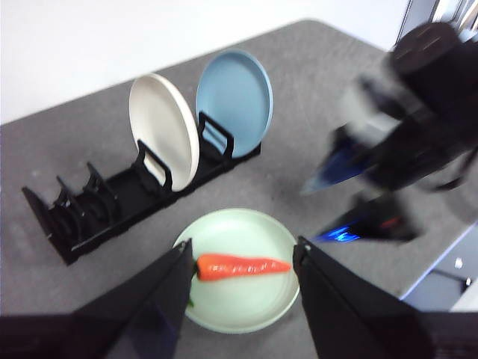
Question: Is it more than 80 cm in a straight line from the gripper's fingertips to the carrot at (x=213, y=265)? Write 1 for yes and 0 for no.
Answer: 0

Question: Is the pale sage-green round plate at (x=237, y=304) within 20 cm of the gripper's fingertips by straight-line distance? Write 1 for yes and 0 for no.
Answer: 0

